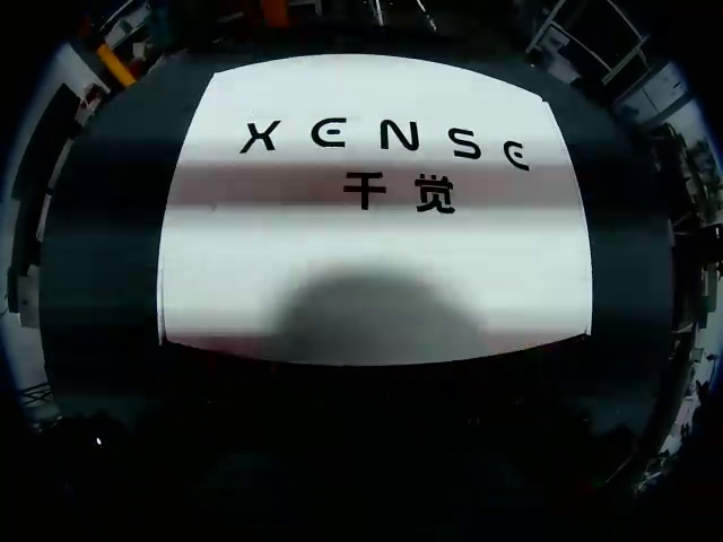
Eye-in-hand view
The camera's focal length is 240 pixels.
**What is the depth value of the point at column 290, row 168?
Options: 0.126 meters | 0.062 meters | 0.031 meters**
0.126 meters

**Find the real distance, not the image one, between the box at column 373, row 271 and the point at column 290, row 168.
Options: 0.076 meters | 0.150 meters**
0.076 meters

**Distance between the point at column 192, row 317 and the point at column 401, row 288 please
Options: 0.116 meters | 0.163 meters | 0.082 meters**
0.116 meters

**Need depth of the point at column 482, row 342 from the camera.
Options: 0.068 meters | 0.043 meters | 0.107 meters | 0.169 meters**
0.107 meters

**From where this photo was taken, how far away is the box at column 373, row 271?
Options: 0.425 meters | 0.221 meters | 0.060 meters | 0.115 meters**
0.115 meters

